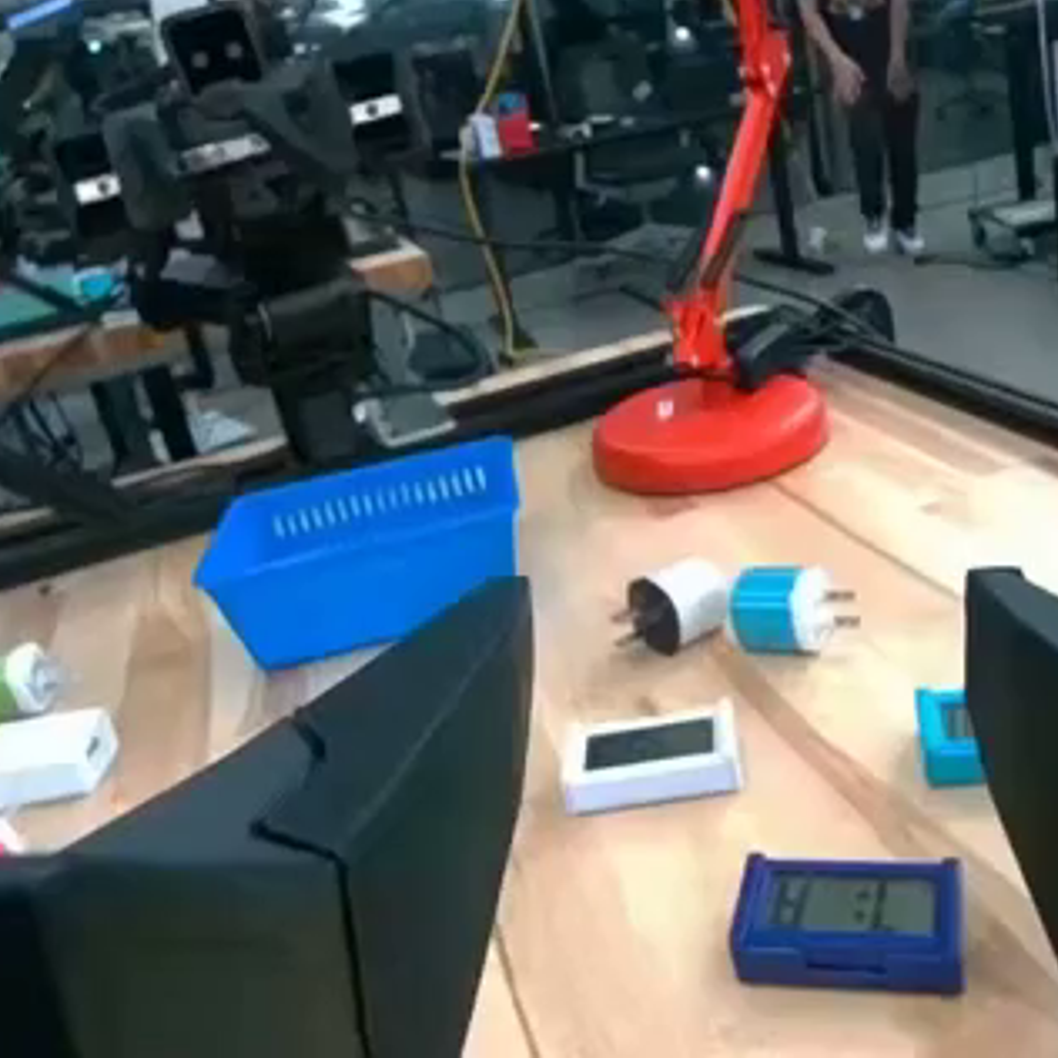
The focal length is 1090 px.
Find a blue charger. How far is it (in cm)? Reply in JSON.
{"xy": [935, 754], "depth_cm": 35.8}
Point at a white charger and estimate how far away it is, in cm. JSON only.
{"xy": [38, 761], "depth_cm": 44.1}
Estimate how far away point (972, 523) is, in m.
0.53
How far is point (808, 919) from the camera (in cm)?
30.4
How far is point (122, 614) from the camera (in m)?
0.62
